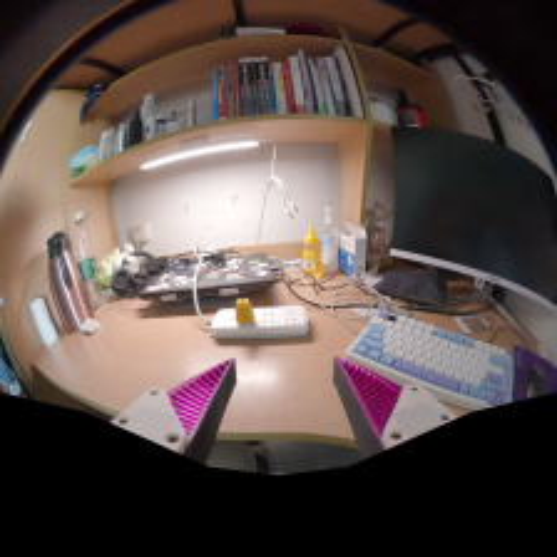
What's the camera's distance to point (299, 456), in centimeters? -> I'd estimate 79.0 centimeters.
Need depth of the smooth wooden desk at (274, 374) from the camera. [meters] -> It's 0.306 meters away.
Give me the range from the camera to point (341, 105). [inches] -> Maybe 17.0 inches.
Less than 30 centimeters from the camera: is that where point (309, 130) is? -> no
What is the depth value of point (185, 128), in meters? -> Somewhere near 0.413 meters.
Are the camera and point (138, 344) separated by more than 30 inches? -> no
